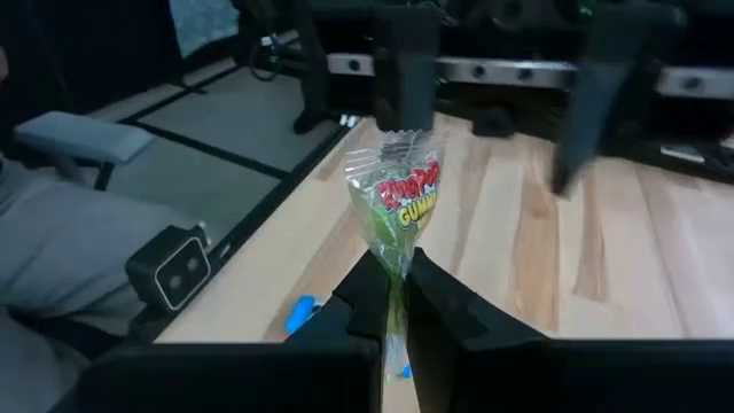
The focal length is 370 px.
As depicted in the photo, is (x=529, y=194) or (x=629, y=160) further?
(x=629, y=160)

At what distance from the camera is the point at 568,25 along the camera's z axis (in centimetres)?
15.1

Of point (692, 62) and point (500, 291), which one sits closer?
point (692, 62)

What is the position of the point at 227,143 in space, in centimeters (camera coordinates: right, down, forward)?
(-72.8, -32.4, 198.0)

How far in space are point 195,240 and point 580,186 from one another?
0.428 meters

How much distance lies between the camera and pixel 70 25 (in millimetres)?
1856

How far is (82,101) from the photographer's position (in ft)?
6.659

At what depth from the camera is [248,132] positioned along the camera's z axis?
2.088 metres

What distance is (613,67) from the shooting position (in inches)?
4.87

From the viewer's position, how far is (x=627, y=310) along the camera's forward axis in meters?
0.313

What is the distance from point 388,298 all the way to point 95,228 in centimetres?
59.9

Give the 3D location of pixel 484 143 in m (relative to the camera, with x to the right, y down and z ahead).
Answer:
(0.164, -0.084, 0.511)

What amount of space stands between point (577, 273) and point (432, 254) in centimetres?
13.4

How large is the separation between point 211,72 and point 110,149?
7.642 ft

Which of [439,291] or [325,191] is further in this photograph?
[325,191]

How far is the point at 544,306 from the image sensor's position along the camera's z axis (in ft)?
1.016

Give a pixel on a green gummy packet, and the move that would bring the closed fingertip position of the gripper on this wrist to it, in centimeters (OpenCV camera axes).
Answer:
(400, 207), offset (-0.1, -1.8, -1.3)

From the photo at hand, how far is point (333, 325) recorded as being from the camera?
63 millimetres
